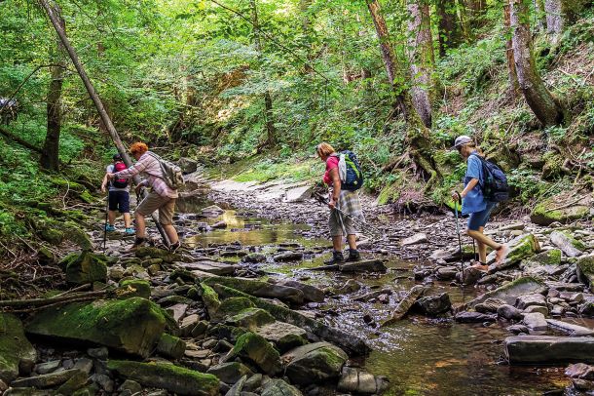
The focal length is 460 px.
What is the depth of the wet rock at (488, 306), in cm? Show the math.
Edge pixels: (475, 304), (506, 304)
Physical size ≈ 37.9 cm
Size in the image = 506 - 475 = 31 px
Depth = focal length · physical size / size in the image = 460 · 37.9 / 31 = 562.4 cm
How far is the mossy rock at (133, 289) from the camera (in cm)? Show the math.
Edge pixels: (116, 291), (151, 292)
Physical size ≈ 36.6 cm
Size in the image = √((151 - 116)² + (292 - 291)²) = 35 px
Depth = focal length · physical size / size in the image = 460 · 36.6 / 35 = 481.0 cm
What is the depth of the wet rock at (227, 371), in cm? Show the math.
Edge pixels: (208, 373), (246, 365)
Physical size ≈ 32.1 cm
Size in the image = √((246 - 208)² + (373 - 365)²) = 39 px
Depth = focal length · physical size / size in the image = 460 · 32.1 / 39 = 378.6 cm
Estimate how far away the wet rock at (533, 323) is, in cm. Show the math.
Edge pixels: (522, 321), (547, 321)
Physical size ≈ 27.4 cm
Size in the image = 547 - 522 = 25 px
Depth = focal length · physical size / size in the image = 460 · 27.4 / 25 = 504.2 cm
